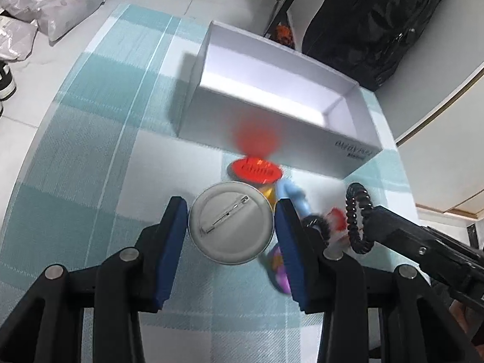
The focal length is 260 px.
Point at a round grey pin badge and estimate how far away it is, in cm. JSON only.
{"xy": [230, 223], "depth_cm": 12.3}
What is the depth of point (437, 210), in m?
0.851
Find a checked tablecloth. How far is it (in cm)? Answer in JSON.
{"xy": [83, 167], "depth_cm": 16.6}
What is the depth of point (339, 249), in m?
0.077
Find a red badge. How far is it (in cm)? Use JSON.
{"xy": [254, 169], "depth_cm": 20.6}
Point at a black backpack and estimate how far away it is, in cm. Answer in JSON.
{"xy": [385, 24], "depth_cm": 42.1}
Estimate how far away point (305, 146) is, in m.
0.214
